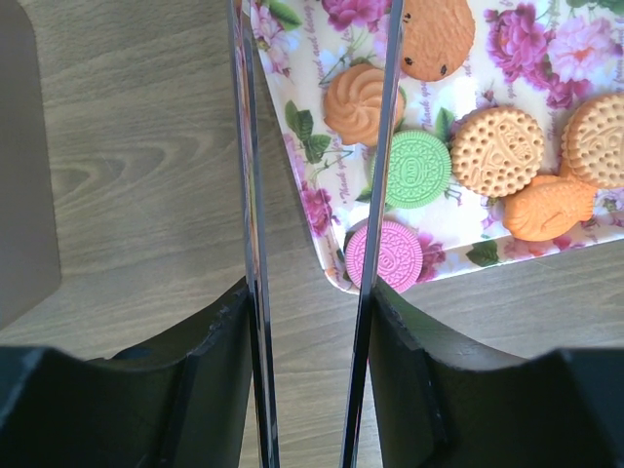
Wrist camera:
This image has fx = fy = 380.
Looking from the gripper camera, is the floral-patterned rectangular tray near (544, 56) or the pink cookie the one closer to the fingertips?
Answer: The pink cookie.
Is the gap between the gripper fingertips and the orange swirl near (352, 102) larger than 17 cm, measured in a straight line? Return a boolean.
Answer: False
